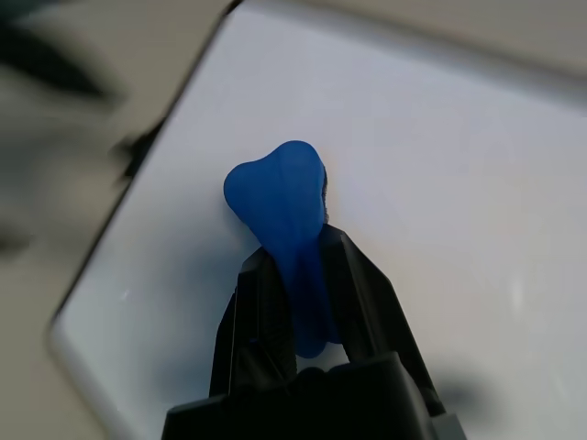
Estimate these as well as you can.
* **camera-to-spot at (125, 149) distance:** 20.6 cm
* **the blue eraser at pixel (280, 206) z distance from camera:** 12.6 cm
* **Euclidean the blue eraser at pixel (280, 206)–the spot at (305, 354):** 5.3 cm
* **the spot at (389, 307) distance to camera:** 8.9 cm
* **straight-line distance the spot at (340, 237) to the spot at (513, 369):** 8.9 cm
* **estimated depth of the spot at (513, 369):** 13.4 cm
